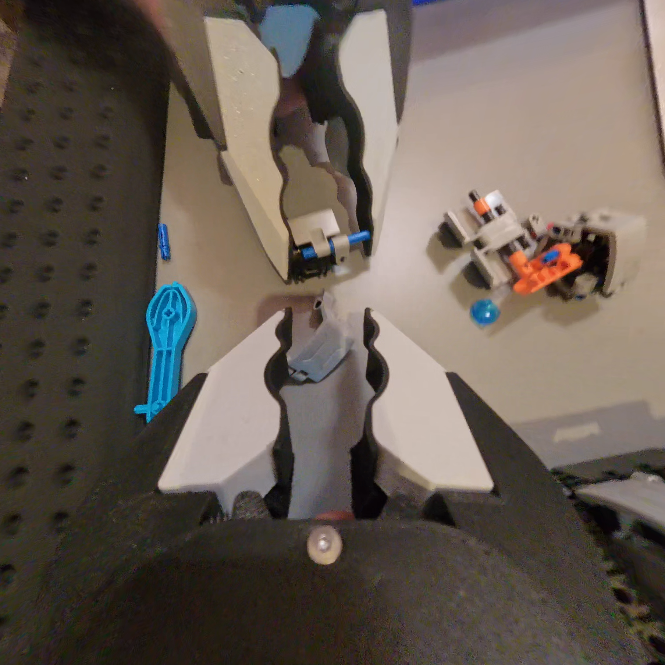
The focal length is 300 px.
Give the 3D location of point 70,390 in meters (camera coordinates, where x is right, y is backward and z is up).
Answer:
(-0.138, -0.153, -0.031)

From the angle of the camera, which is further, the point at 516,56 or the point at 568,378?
the point at 516,56

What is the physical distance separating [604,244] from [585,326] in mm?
48

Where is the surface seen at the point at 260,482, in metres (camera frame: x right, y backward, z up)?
(-0.017, -0.068, -0.036)

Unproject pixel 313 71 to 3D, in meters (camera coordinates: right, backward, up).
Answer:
(-0.010, -0.153, 0.130)

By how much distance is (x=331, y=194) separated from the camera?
0.665 feet

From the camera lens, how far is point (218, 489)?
0.199 ft

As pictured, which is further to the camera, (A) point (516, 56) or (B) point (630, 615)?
(A) point (516, 56)

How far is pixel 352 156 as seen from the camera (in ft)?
0.506

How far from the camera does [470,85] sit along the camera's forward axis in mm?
223

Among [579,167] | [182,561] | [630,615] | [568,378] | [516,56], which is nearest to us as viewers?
[182,561]

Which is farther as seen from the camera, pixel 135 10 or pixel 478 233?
pixel 135 10

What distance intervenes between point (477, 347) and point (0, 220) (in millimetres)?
292

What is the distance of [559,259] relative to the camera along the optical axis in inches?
6.52

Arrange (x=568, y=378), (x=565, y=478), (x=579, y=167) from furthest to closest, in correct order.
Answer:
1. (x=579, y=167)
2. (x=568, y=378)
3. (x=565, y=478)

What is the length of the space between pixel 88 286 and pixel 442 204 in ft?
0.728

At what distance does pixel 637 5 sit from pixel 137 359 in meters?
0.441

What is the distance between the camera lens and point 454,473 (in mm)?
64

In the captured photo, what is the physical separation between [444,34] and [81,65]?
0.848 feet

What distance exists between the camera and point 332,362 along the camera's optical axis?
0.167 m

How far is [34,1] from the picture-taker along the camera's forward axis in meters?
0.210

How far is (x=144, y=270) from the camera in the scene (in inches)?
7.09

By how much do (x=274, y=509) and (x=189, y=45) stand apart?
0.679ft
